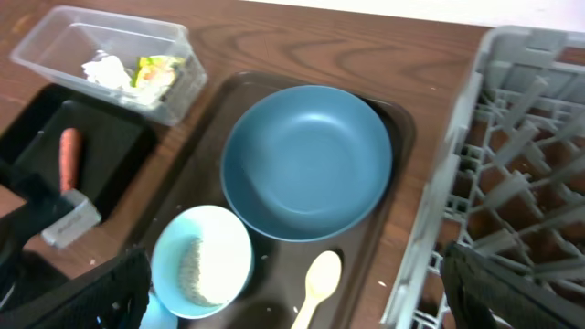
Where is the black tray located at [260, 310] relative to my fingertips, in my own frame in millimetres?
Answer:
Left by 33 millimetres, down by 218 millimetres and forward by 162 millimetres.
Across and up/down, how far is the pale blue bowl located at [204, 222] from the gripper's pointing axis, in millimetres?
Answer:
Left by 105 millimetres and down by 145 millimetres.
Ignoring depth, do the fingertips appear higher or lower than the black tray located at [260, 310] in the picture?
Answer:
Higher.
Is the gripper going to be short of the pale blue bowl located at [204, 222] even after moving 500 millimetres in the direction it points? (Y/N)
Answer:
N.
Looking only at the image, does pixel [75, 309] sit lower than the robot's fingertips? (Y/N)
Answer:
Y.
